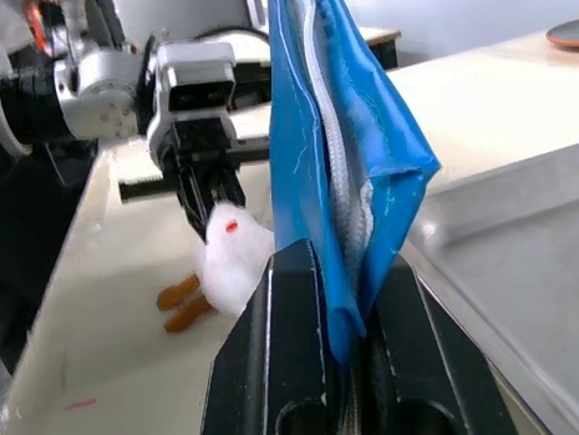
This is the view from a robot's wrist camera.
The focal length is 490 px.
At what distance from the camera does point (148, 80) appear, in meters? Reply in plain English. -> The estimated depth of point (148, 80) from the camera is 0.343 meters.
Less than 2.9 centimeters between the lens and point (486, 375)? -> No
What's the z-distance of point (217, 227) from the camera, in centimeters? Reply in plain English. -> The estimated depth of point (217, 227) from the camera is 27.4 centimeters.
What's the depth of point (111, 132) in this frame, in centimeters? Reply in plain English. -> From the viewpoint of this photo, point (111, 132) is 37.6 centimeters away.
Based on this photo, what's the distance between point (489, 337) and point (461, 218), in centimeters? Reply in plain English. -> The actual distance between point (489, 337) and point (461, 218) is close to 11.6 centimeters.
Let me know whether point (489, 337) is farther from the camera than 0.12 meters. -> Yes
